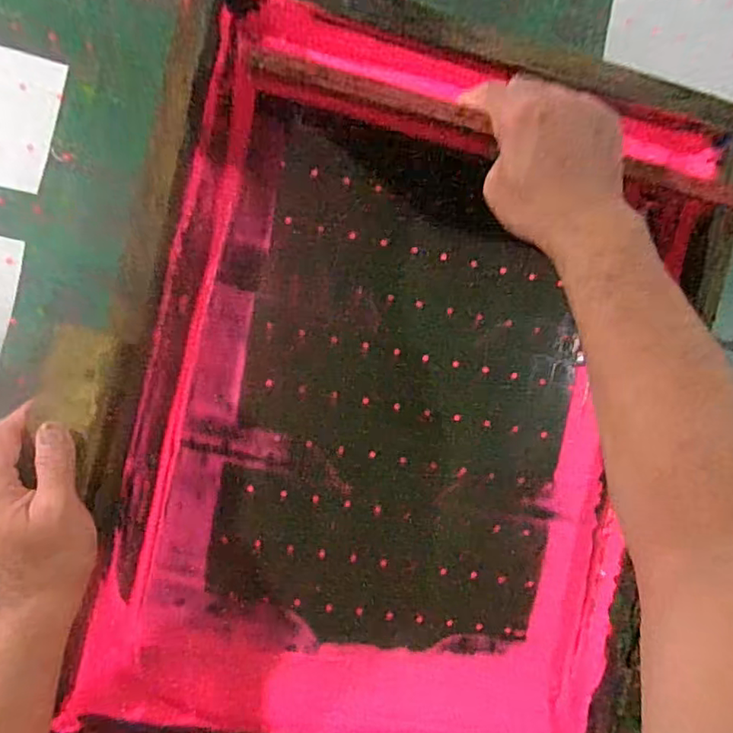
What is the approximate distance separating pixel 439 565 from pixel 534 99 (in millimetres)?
379

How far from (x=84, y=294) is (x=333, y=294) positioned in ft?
0.694

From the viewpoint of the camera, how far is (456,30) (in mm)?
527

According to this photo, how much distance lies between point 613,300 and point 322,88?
25.7 cm

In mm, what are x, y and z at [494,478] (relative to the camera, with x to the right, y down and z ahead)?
(122, 110, 517)

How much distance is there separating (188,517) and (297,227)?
275 millimetres

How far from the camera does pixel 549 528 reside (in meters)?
0.514

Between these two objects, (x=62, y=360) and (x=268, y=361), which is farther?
(x=268, y=361)

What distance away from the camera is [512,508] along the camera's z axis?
514 mm

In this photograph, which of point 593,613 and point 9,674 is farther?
point 593,613

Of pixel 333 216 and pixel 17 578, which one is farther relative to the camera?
pixel 333 216

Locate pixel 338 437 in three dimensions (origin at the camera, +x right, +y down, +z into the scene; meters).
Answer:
(-0.025, 0.069, 0.504)

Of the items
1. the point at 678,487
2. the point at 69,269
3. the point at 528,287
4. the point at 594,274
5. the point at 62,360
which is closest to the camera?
the point at 678,487

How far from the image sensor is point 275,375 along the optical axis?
50.2cm

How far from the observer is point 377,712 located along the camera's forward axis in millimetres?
467

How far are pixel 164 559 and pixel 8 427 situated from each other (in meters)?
0.164

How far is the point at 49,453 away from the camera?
38.4cm

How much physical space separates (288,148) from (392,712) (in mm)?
519

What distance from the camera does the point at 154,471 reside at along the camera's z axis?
18.65 inches

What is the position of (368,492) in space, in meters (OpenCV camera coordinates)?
(0.002, 0.120, 0.505)

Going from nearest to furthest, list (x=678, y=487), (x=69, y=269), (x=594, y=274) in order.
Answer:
(x=678, y=487), (x=594, y=274), (x=69, y=269)

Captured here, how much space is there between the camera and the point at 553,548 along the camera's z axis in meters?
0.512

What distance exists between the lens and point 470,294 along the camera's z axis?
21.23 inches
